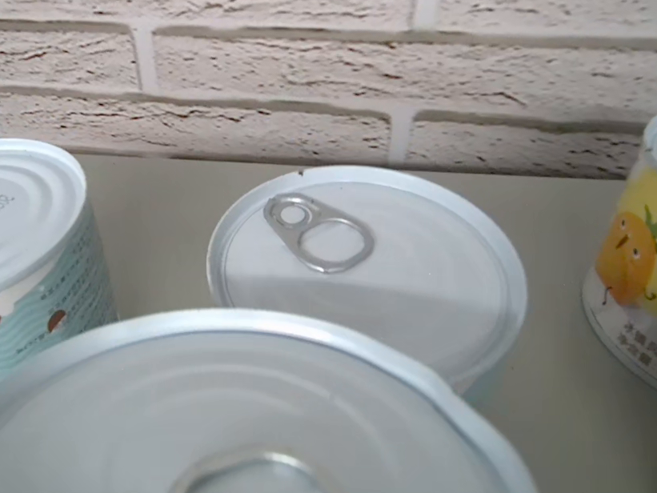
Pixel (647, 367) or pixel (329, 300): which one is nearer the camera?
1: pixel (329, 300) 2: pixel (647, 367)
1
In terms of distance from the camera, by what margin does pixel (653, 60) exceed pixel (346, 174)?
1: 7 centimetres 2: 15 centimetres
2
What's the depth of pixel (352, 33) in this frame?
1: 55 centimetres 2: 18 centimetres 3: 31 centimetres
3
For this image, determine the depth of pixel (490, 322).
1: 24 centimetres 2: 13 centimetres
2
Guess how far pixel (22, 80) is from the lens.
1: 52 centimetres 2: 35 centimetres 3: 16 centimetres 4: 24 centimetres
2
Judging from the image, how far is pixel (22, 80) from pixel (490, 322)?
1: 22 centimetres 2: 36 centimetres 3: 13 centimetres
2
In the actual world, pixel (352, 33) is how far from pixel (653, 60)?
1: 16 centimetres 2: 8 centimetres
1
